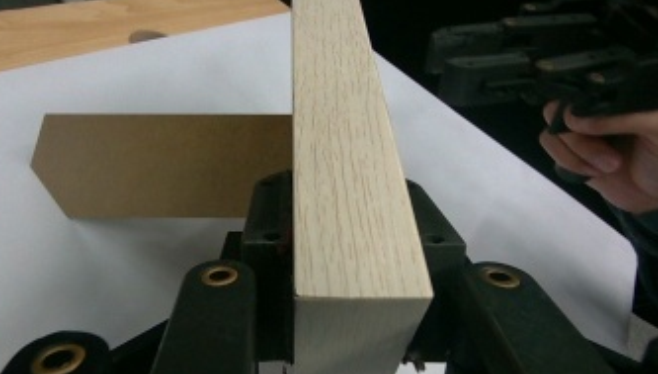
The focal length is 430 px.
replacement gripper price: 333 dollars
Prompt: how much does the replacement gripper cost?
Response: 333 dollars

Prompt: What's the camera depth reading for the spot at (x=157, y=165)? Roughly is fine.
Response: 23cm

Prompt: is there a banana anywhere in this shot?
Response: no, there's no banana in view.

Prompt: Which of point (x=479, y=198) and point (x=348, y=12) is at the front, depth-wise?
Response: Point (x=348, y=12)

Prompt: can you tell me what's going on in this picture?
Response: a dark gripper is holding a pale wood-grain piece above a white surface with a flat brown piece on it, while a hand holds some dark equipment on the right.

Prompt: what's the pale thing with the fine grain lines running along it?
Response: it's a light block or board with a wood-grain finish.

